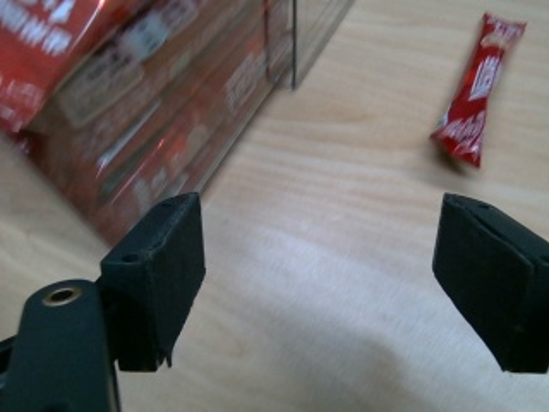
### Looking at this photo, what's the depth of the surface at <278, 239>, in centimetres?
About 15.0 centimetres

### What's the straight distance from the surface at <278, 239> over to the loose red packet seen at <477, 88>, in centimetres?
About 12.4 centimetres

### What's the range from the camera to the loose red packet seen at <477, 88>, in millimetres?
About 178 millimetres

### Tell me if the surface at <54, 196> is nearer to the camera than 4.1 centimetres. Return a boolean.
False

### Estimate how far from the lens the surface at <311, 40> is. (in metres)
About 0.228 metres

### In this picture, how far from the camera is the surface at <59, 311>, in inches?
About 2.5 inches

